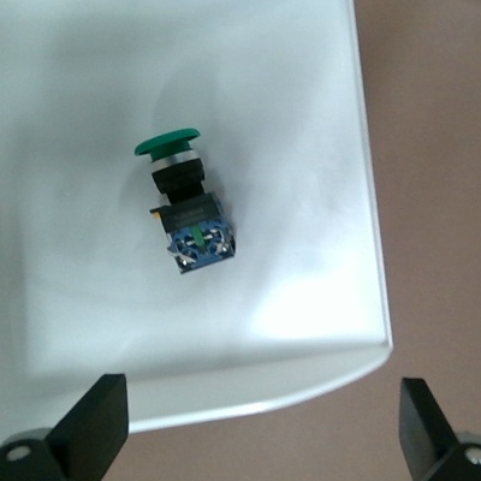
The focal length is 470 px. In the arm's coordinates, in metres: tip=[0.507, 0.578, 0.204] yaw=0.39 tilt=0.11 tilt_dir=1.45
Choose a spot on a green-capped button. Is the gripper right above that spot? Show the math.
Green-capped button: pixel (185, 206)
Going straight down, the gripper lands at: (268, 308)
Offset right in the image ≈ -0.046 m
Offset up in the image ≈ 0.065 m
Image right, in the arm's axes = (cos(yaw), sin(yaw)) = (cos(0.39), sin(0.39)) = (0.925, 0.380)
Image up, in the arm's axes = (-sin(yaw), cos(yaw)) = (-0.380, 0.925)
Move = offset right × image right + offset up × image up = -0.046 × (0.925, 0.380) + 0.065 × (-0.380, 0.925) = (-0.067, 0.043) m
New position = tip + move = (0.507, 0.578) + (-0.067, 0.043) = (0.440, 0.621) m
Distance to move = √((-0.067)² + 0.043²) = 0.080 m
Lined up (within 0.02 m)? 0.080 ≥ 0.02, so no
